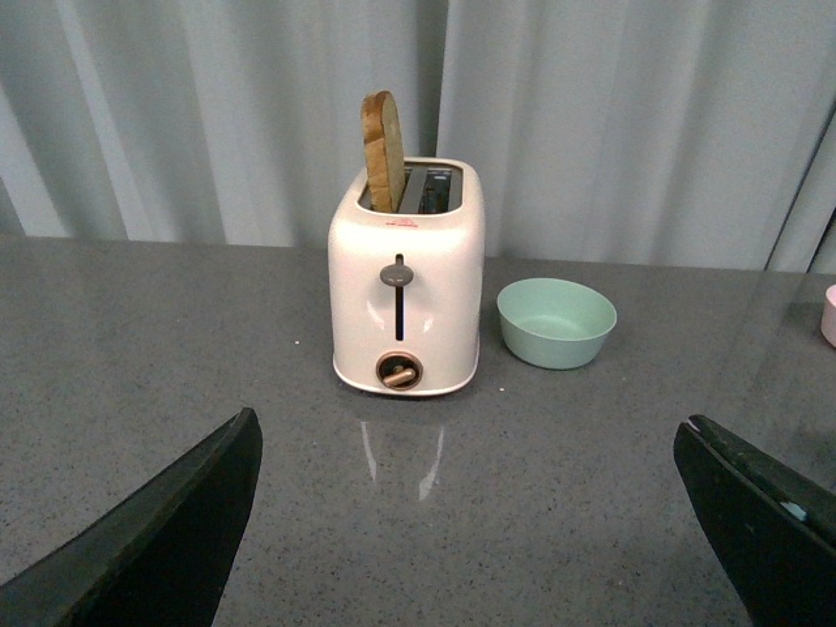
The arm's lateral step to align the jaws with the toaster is 0.7 inches left.
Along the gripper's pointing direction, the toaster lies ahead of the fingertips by 10.8 inches.
